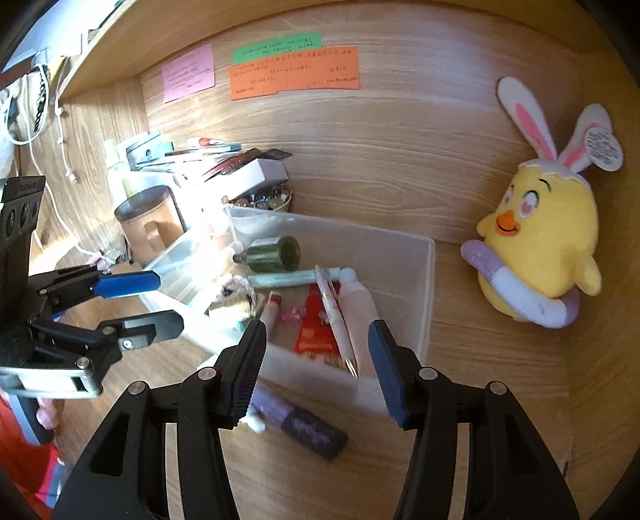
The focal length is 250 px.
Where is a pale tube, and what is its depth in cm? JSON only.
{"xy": [358, 316], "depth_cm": 20.9}
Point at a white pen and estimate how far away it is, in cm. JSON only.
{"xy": [334, 316], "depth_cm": 20.8}
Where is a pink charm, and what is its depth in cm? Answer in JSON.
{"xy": [291, 314], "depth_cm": 25.2}
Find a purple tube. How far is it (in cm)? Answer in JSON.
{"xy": [300, 425], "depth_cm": 14.9}
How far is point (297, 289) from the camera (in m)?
0.283
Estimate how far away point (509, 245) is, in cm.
18.3
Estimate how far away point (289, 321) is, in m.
0.247
